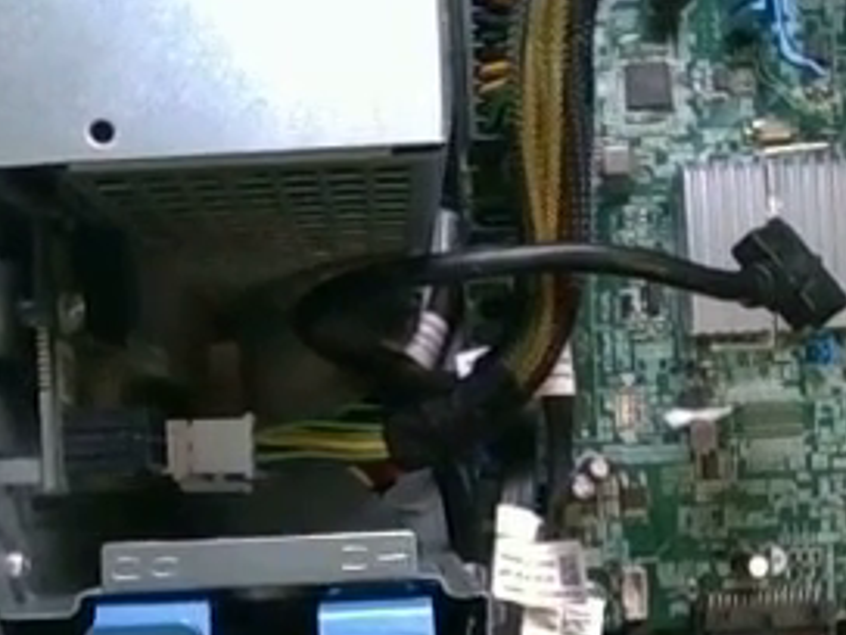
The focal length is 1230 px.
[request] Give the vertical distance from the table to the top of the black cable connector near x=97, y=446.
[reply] ~0.143 metres
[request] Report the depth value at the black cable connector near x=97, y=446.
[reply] ~0.184 metres
